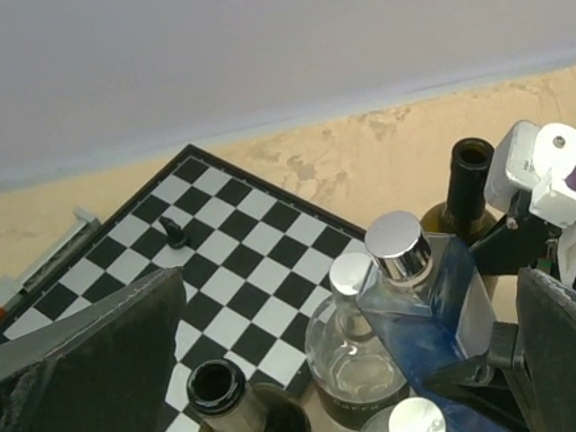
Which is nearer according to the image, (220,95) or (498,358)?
(498,358)

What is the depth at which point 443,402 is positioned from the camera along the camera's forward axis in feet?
1.290

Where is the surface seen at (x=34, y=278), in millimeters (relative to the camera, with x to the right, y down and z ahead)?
(-275, 68, 682)

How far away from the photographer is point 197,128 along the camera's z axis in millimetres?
800

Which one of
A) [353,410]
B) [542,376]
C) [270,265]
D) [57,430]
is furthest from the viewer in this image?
[270,265]

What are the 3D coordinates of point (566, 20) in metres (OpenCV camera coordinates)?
(0.408, -0.289, 0.767)

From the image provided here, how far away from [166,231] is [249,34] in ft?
0.849

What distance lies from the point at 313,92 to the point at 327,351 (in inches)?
17.67

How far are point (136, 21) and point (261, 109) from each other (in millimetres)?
201

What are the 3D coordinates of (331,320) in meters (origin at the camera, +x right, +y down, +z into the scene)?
(0.035, 0.080, 0.439)

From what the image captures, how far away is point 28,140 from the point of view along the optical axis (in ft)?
2.536

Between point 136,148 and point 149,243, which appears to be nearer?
point 149,243

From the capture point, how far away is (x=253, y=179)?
72.7 cm

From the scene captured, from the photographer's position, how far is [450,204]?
1.295 feet

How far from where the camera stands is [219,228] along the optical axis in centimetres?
68.8

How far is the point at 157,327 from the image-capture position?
0.447 feet

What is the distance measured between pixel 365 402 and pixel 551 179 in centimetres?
28.5

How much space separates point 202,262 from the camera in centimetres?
66.3

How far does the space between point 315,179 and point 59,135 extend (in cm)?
33.2

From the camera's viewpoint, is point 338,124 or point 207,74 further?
point 338,124

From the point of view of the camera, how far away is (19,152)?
0.785 metres

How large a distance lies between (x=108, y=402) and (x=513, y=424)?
0.850 ft

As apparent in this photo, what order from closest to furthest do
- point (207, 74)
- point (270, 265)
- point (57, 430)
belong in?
point (57, 430), point (270, 265), point (207, 74)
